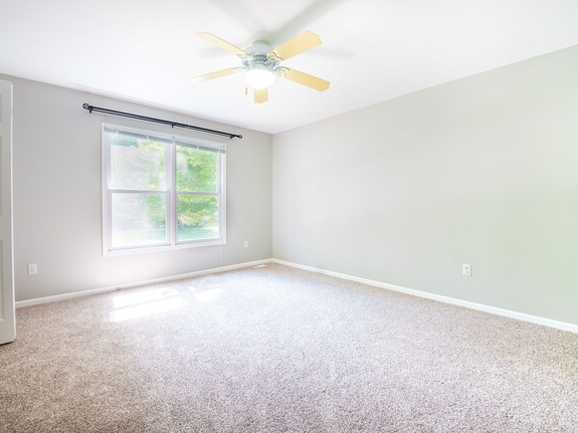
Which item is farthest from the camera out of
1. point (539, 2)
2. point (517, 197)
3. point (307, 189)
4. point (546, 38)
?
point (307, 189)

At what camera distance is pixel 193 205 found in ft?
14.0

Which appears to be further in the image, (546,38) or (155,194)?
(155,194)

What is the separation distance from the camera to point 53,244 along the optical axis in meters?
3.18

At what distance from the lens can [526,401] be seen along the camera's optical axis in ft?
4.79

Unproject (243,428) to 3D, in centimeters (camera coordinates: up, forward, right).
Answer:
(-103, 133, -22)

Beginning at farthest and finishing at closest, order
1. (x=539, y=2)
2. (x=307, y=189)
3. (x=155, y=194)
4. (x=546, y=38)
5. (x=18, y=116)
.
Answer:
1. (x=307, y=189)
2. (x=155, y=194)
3. (x=18, y=116)
4. (x=546, y=38)
5. (x=539, y=2)

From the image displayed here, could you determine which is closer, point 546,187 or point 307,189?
point 546,187

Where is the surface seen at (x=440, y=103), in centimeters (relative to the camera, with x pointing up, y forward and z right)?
(127, 298, 171)

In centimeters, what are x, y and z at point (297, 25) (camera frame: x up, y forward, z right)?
(144, 205, 7)

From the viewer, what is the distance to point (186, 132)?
4107 millimetres

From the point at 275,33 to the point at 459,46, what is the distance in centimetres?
158

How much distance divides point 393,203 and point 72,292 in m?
4.02

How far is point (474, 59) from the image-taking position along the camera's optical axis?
2.47 meters

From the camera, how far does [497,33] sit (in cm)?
209

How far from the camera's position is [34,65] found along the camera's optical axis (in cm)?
276

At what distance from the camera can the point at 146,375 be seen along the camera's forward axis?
1.78 metres

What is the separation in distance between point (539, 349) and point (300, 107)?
3.57 m

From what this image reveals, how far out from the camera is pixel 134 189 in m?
3.69

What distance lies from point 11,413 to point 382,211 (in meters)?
3.57

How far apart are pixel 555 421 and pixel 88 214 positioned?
4417 millimetres

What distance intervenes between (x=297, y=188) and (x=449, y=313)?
2953 millimetres

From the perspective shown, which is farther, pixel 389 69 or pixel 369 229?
pixel 369 229
